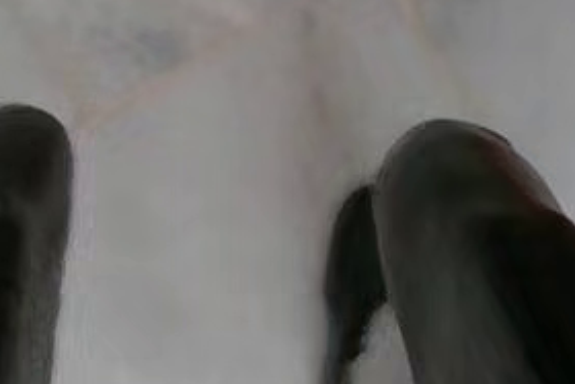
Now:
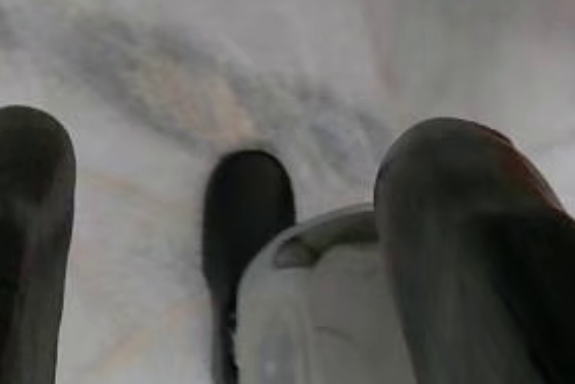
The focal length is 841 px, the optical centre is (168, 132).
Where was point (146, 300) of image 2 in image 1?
[103, 81]
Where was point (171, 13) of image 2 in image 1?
out of view
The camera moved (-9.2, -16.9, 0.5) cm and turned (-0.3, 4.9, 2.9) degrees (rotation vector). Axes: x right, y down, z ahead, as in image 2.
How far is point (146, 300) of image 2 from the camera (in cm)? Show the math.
Match in image 1: (103, 81)
Lens distortion: small
Without the rotation = (103, 81) rotated by (0.3, -4.9, -2.9) degrees = (27, 81)
Disparity in y = 81 − 300 = -219 px
Pixels from centre = 81 − 132 = -51 px
Depth = (focal length × move down − pixels from centre × move ahead) / disparity = (841 × (-16.9) − (-51) × 0.5) / (-219) = (-14212.9 − (-25.5)) / (-219) = -14187.4 / (-219) = 64.8 cm
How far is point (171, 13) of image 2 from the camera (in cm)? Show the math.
Match in image 1: out of view, so can't triangulate
Depth ≈ 64.3 cm
